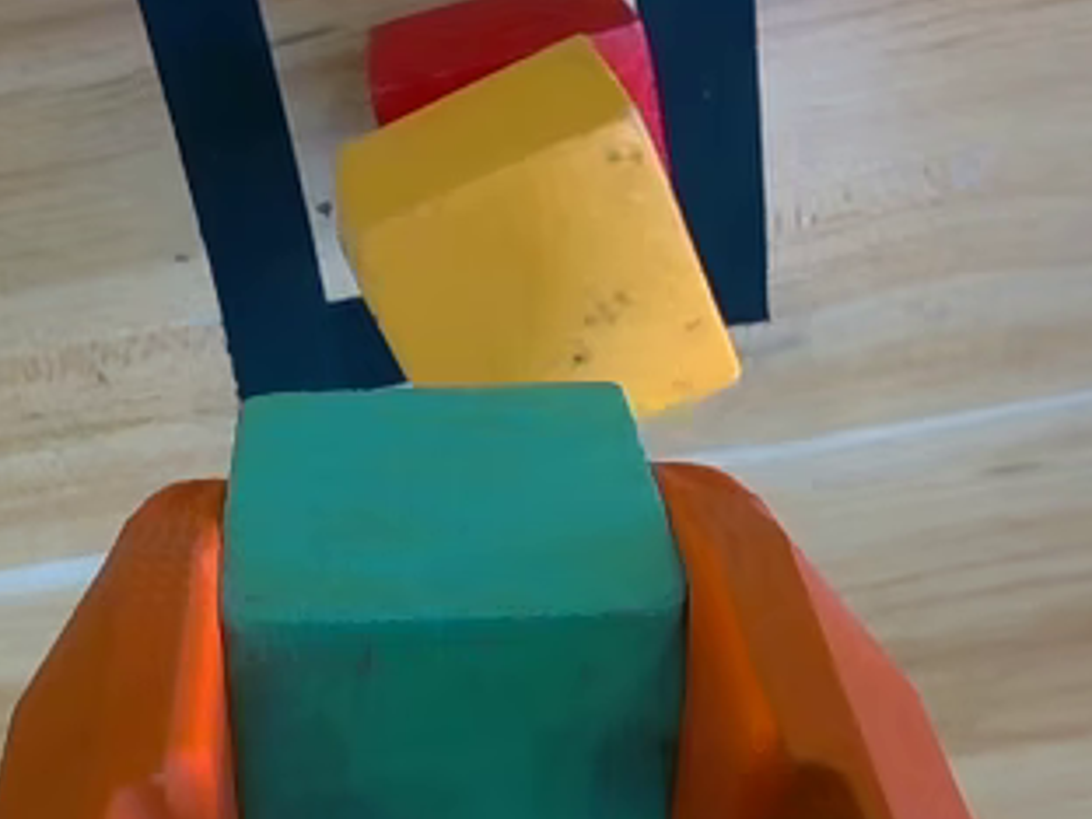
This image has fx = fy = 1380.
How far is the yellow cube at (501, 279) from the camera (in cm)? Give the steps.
Actual size ≈ 3.9 cm
Edge pixels: (383, 333), (673, 201)
Apparent size = √((673 − 383)² + (333 − 201)²) = 319 px
Distance from the camera = focal length × actual size ÷ apparent size = 1380 × 3.9 ÷ 319 = 16.9 cm
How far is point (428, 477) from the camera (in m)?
0.133
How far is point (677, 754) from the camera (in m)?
0.126
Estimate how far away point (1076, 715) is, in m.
0.308
